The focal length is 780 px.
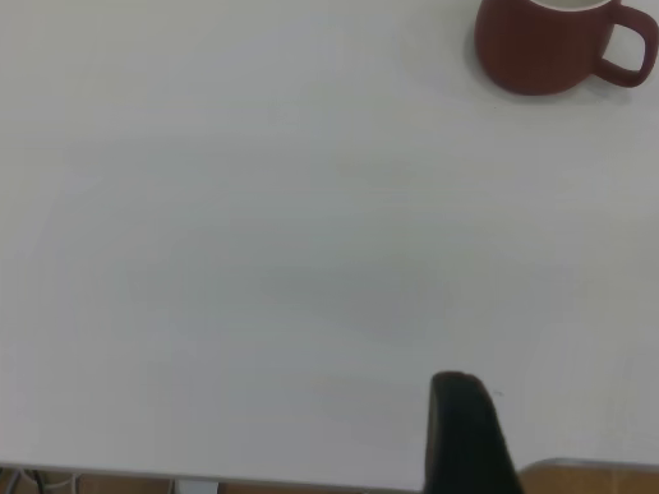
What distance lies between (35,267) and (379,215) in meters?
0.233

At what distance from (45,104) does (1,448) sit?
0.828ft

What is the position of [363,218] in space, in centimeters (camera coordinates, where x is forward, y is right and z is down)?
(53.7, 2.3, -1.9)

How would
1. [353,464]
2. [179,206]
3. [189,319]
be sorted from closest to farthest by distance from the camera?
[353,464]
[189,319]
[179,206]

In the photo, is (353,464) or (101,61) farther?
(101,61)

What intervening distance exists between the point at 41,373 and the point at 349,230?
21.7 cm

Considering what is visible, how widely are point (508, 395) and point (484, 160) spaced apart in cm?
17.1

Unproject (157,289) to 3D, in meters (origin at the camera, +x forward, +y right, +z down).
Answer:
(0.512, -0.113, 0.028)

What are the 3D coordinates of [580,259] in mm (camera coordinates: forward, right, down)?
(524, 166, 9)

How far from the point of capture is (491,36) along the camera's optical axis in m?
0.561

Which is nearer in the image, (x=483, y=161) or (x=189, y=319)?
(x=189, y=319)

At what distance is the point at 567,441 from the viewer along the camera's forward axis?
1.539 ft

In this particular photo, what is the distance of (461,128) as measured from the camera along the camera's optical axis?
1.874 feet

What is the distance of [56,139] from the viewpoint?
56.4cm

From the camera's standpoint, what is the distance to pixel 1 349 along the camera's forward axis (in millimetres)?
493

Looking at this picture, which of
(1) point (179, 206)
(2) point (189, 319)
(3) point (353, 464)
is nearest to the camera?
(3) point (353, 464)

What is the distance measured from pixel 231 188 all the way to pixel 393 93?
0.143 meters

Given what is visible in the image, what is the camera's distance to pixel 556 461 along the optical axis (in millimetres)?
462

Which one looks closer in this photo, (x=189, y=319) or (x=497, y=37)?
(x=189, y=319)

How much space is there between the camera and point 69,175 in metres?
0.551

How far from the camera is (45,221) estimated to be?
534 mm

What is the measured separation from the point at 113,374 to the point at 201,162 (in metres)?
0.162

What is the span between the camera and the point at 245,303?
508mm
